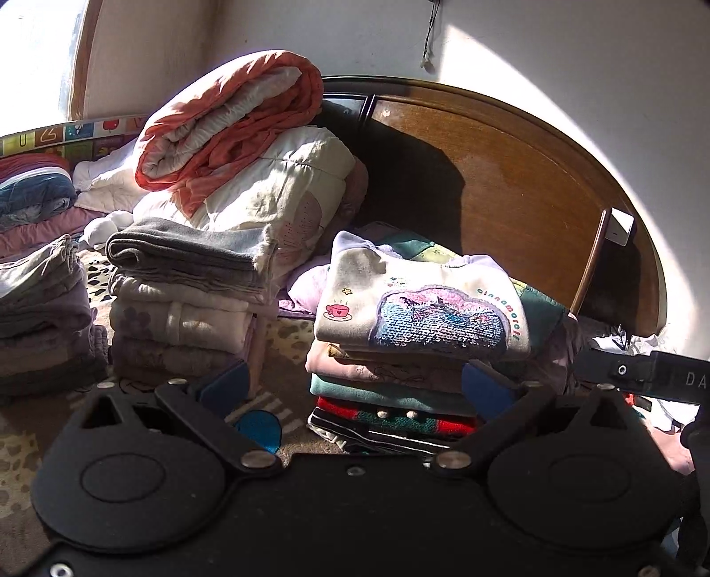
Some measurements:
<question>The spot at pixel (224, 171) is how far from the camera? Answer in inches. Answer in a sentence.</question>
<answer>The spot at pixel (224, 171) lies at roughly 29 inches from the camera.</answer>
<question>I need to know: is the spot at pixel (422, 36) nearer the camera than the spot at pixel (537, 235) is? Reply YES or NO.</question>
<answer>NO.</answer>
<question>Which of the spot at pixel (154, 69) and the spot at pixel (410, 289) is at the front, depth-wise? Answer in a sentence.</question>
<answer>In the comparison between the spot at pixel (154, 69) and the spot at pixel (410, 289), the closer to the camera is the spot at pixel (410, 289).</answer>
